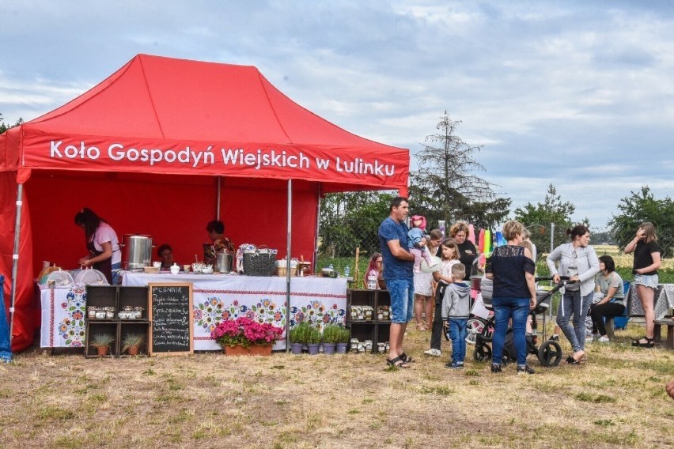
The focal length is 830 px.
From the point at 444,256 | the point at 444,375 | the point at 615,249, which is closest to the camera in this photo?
the point at 444,375

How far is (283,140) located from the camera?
32.6 ft

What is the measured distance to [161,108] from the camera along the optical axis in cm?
1016

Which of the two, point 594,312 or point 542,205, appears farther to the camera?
point 542,205

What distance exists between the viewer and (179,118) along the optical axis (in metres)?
10.0

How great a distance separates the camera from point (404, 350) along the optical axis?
34.1ft

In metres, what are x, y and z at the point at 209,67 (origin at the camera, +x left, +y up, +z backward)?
(1.76, 2.16, -11.39)

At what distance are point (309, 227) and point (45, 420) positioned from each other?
753cm

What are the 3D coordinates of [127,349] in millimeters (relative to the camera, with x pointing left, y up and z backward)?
(2386, -1430, -9430)

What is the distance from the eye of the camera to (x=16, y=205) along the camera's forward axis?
9.19 meters

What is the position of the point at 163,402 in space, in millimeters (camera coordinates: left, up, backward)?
(1441, -1480, -6859)

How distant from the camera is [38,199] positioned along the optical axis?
37.5ft

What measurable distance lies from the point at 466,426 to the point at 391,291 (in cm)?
288

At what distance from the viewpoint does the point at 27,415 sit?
20.6 ft

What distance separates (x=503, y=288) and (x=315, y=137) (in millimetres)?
3101

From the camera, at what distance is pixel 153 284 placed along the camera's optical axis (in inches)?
374

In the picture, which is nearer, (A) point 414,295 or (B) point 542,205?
(A) point 414,295

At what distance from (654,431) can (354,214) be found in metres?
11.0

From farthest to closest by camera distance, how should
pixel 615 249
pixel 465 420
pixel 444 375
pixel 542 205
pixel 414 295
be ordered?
pixel 542 205 → pixel 615 249 → pixel 414 295 → pixel 444 375 → pixel 465 420

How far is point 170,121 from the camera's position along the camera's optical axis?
32.4 feet

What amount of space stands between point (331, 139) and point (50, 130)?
3.34 meters

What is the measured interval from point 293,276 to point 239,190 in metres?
2.91

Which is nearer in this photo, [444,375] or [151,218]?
[444,375]
